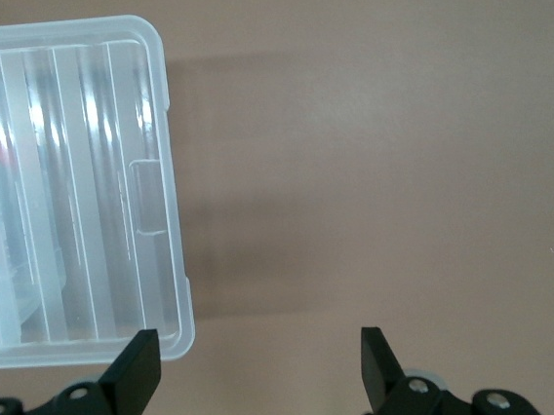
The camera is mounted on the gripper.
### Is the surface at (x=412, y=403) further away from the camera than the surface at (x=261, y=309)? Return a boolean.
False

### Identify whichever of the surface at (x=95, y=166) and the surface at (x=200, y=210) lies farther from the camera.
The surface at (x=200, y=210).

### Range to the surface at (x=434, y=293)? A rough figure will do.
61 cm.

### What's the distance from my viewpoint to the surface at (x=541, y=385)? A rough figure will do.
63 cm.

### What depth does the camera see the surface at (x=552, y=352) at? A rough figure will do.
62 cm.

